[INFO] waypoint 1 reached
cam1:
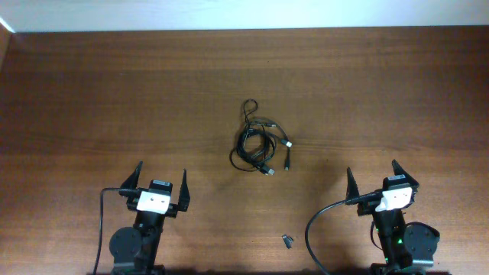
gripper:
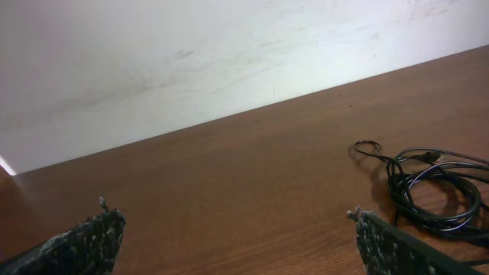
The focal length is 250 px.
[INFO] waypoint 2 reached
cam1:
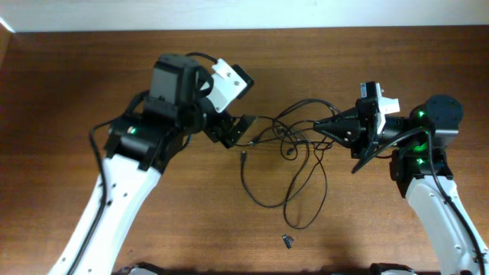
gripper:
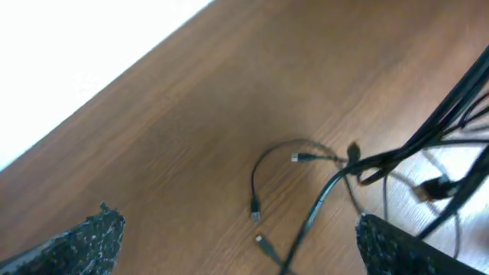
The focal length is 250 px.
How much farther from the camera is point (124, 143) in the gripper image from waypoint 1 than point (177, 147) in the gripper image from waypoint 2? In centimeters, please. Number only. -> 19.4
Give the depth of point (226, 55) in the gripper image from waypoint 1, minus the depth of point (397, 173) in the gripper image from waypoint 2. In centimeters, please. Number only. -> 17.8
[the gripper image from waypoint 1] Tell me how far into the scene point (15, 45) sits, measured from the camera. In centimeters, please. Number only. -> 50.3
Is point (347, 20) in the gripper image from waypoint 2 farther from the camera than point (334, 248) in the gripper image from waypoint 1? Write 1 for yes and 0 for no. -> 1
